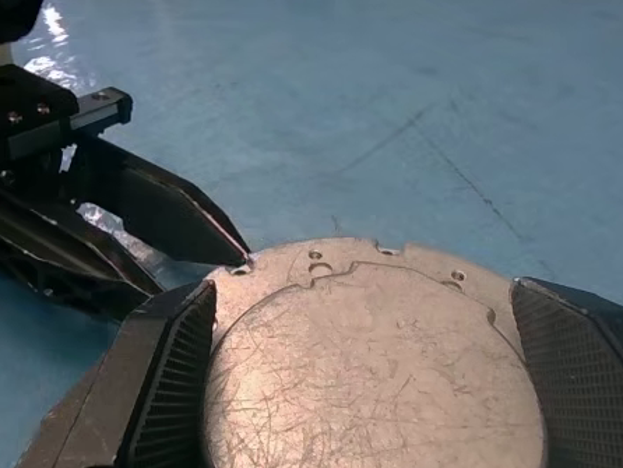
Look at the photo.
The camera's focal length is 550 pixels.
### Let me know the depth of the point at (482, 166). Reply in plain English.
The distance from the camera to the point at (482, 166) is 23.1 centimetres.

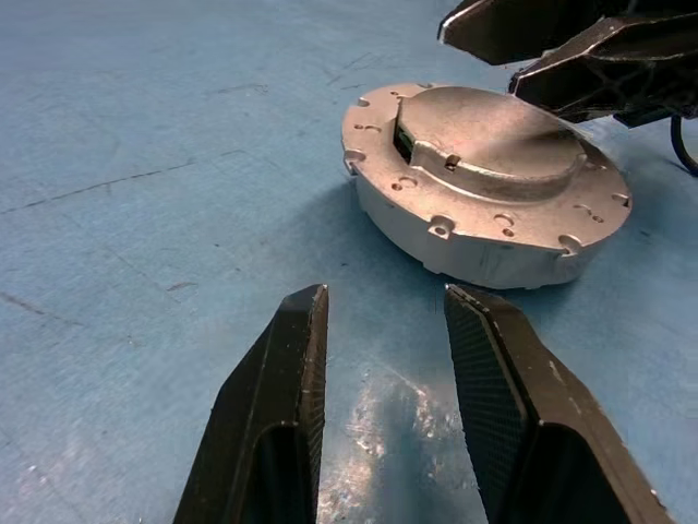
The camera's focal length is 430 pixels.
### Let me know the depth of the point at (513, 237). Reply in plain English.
The distance from the camera to the point at (513, 237) is 11.9 centimetres.

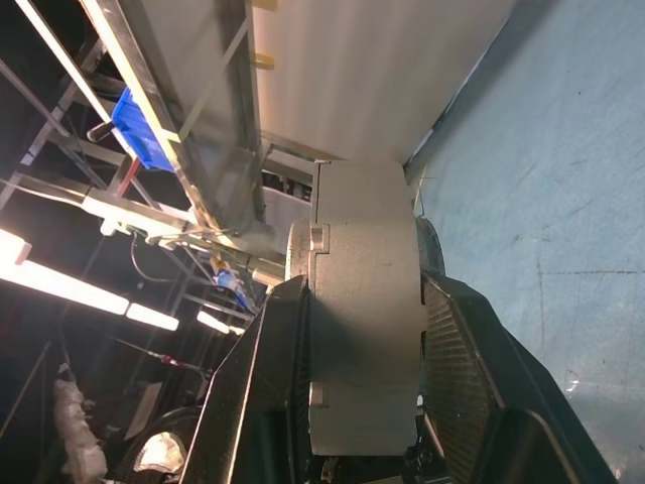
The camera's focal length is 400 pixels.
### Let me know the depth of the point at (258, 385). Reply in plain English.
The distance from the camera to the point at (258, 385) is 6.4 centimetres.

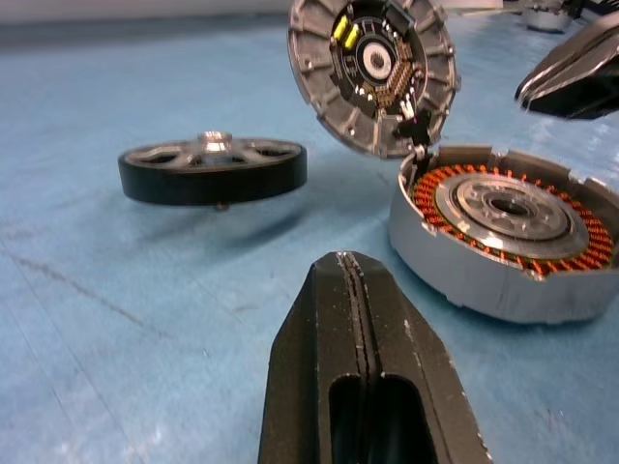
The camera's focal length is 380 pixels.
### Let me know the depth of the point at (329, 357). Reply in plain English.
The distance from the camera to the point at (329, 357) is 6.1 centimetres.

